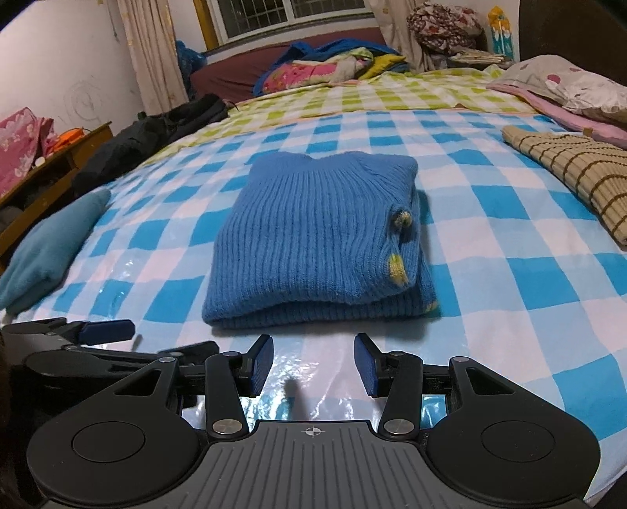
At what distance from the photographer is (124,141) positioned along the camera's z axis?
30.94 inches

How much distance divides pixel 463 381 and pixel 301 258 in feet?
0.461

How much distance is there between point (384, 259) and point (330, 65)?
189.9cm

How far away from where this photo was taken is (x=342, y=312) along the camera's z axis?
0.194m

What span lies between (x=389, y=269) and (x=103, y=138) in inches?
71.69

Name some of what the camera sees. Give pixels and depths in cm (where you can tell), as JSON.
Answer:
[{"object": "plastic sheet", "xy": [489, 243], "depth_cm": 23.0}, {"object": "beige knit", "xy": [576, 172]}, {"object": "plain teal cloth", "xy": [47, 250]}, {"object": "folded blue sweater", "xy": [317, 234], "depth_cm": 20.7}, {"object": "bedspread", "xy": [392, 98], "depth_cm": 72.2}]

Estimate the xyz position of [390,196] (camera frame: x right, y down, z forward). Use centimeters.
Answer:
(5.8, -5.6, 21.3)

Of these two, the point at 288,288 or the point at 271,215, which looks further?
the point at 271,215

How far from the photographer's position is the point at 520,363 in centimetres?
14.8

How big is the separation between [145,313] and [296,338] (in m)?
0.168

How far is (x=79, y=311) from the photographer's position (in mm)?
284

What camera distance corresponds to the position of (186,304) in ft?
0.837

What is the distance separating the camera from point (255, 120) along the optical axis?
78.8 cm

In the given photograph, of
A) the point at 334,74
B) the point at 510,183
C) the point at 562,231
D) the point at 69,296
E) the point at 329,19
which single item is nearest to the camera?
the point at 562,231

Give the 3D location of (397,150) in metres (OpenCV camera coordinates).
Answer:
(0.130, -0.187, 0.416)

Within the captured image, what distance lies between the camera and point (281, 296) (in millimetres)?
191

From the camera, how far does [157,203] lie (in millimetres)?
444

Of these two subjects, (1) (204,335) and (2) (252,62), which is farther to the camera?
(2) (252,62)
